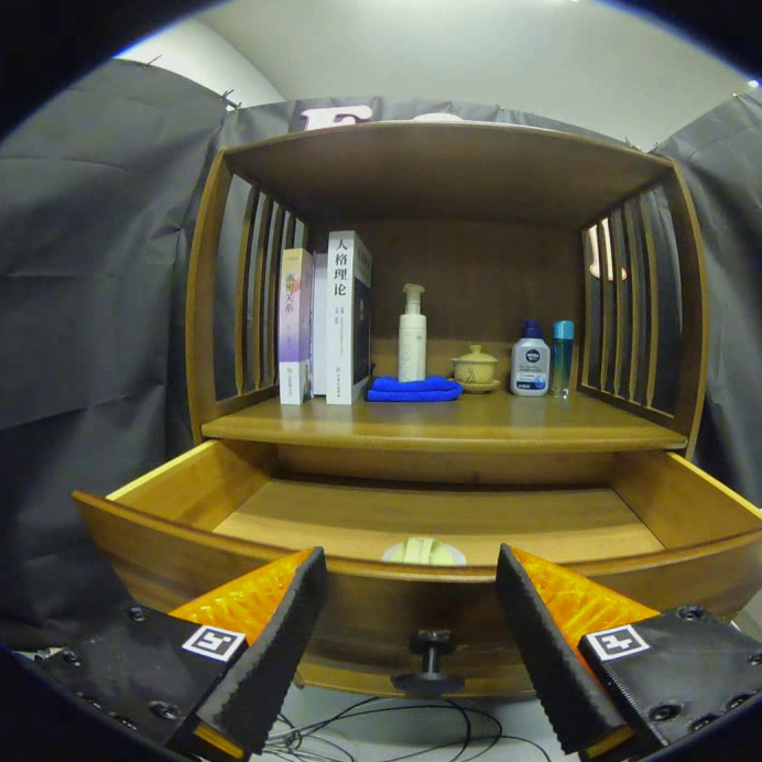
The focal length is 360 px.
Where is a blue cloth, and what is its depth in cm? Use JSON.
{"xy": [437, 389], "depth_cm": 51.1}
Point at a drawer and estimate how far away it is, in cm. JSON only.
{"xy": [638, 521], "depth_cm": 35.3}
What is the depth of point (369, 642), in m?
0.151
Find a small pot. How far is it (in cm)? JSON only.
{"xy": [477, 365], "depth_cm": 55.9}
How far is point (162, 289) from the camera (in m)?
0.714
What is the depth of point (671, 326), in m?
0.914
